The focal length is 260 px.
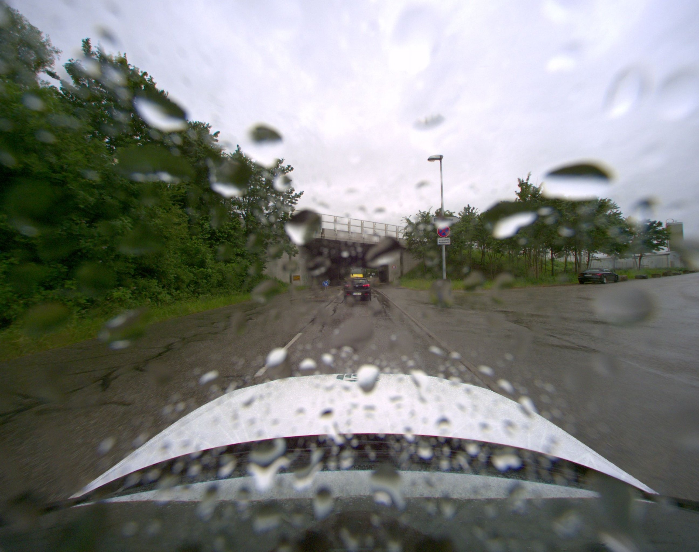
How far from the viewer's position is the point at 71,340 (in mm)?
6449

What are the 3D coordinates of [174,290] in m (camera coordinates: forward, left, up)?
(12.40, 8.53, -0.74)

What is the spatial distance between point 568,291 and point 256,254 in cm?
2286

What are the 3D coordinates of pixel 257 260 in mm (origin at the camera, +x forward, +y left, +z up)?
(22157, 8167, 1157)

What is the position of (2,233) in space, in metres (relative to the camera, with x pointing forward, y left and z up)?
(6.59, 8.87, 1.01)

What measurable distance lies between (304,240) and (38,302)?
113ft

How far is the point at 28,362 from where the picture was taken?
530 cm

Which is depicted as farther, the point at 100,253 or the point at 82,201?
the point at 100,253

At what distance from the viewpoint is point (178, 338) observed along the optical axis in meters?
6.76

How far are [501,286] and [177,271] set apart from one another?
24.3 meters

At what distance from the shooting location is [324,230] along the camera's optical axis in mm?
40023

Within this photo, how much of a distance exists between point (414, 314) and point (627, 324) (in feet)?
19.0

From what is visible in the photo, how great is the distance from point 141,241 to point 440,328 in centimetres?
1092

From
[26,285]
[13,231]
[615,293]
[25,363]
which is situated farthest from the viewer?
[615,293]

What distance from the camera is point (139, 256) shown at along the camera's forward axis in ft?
34.5

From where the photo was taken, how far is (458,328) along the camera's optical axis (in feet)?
23.6

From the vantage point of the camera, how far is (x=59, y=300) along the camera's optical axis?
24.3 feet

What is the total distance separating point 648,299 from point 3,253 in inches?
873

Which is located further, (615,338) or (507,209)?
(507,209)

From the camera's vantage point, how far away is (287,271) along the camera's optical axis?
114ft

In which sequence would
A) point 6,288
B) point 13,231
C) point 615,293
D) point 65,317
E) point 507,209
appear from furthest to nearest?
point 507,209
point 615,293
point 65,317
point 13,231
point 6,288

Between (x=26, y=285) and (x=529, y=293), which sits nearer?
(x=26, y=285)

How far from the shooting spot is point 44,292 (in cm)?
734
